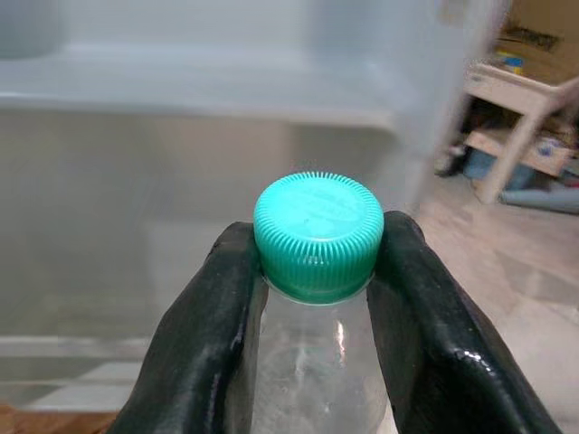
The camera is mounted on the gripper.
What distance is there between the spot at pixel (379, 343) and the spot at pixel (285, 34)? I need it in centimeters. about 19.6 centimeters
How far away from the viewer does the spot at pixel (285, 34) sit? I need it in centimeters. about 22.3 centimeters
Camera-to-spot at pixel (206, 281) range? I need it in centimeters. about 6.9 centimeters
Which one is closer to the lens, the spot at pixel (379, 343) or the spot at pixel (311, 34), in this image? the spot at pixel (379, 343)
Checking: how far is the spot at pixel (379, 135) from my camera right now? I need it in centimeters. about 22.0 centimeters
